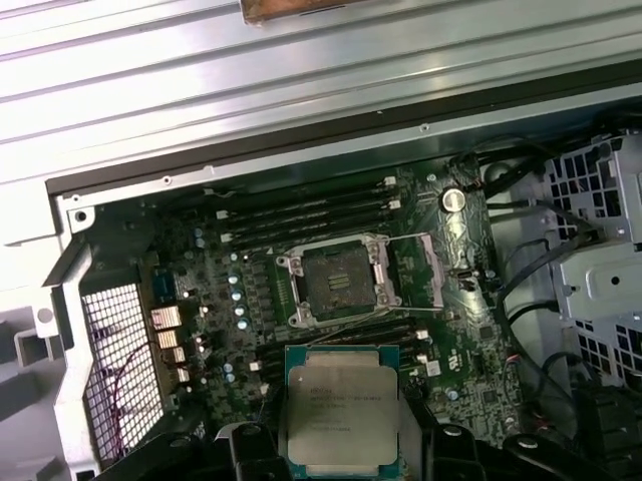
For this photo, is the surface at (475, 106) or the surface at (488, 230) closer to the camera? the surface at (475, 106)
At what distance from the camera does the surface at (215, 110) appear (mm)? 376 millimeters
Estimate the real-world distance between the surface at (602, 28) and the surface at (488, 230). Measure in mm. 219 millimeters
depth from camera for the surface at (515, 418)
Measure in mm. 357 millimeters
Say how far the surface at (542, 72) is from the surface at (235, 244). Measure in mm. 326 millimeters
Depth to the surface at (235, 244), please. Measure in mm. 354 millimeters
